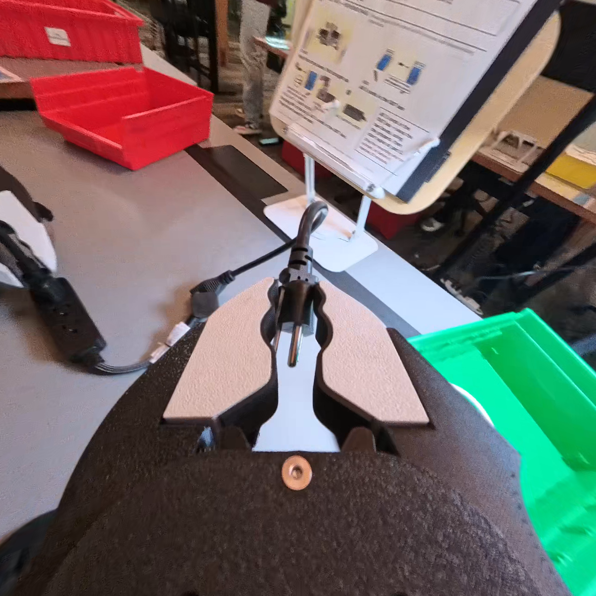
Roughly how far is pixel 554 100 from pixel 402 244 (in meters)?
0.95

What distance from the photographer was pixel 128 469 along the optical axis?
5.4 cm

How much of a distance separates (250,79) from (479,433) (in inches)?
113.65

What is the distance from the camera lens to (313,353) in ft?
1.18

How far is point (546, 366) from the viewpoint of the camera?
13.63 inches

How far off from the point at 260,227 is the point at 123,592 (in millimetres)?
512

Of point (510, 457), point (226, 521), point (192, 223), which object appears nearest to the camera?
point (226, 521)

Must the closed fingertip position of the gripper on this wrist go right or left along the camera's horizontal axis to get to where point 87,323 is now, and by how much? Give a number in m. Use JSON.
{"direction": "left", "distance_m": 0.248}

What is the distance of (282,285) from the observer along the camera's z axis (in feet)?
0.44

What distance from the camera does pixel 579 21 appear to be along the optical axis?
0.85 meters

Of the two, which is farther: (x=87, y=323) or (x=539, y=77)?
(x=539, y=77)

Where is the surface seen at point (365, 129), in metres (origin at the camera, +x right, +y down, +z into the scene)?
(0.098, -0.244, 0.364)

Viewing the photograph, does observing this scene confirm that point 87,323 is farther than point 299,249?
Yes

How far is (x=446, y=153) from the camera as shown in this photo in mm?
315

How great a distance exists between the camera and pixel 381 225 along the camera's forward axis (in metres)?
1.80

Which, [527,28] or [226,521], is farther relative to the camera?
[527,28]

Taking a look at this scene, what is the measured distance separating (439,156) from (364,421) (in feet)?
1.21

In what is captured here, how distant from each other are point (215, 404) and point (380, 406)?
0.04 meters

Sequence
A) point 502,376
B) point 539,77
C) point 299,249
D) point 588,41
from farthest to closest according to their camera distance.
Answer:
point 539,77
point 588,41
point 502,376
point 299,249

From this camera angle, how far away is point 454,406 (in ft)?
0.22

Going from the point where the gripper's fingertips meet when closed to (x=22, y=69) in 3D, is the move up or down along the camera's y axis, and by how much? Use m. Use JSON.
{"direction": "up", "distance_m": 0.547}

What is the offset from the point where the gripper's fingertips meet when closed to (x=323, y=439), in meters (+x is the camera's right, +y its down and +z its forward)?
(0.031, 0.175, 0.151)

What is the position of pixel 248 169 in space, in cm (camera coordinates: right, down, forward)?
(-12.8, -33.0, 64.1)

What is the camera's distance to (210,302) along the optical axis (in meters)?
0.33

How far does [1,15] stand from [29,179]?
49.4 cm

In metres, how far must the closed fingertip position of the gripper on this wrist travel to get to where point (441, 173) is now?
0.30

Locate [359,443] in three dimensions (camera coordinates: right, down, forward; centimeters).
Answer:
(1.4, 3.4, 5.8)
